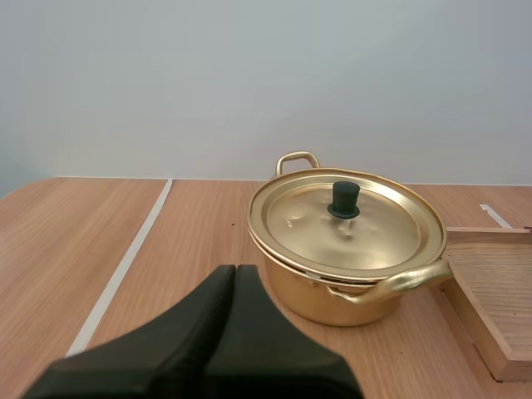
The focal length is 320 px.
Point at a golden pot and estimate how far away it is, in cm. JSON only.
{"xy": [345, 249], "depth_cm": 24.5}
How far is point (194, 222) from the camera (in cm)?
39.7
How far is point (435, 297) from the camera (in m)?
0.299
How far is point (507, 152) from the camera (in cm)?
46.9
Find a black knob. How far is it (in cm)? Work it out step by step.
Pixel: (343, 200)
Edges: (343, 219), (344, 180)
Span in pixels = √((344 − 343)² + (219 − 180)²) = 39 px
True span ≈ 3.3 cm
Distance from the camera = focal length × true span ÷ span in pixels = 320 × 3.3 ÷ 39 = 27.1 cm
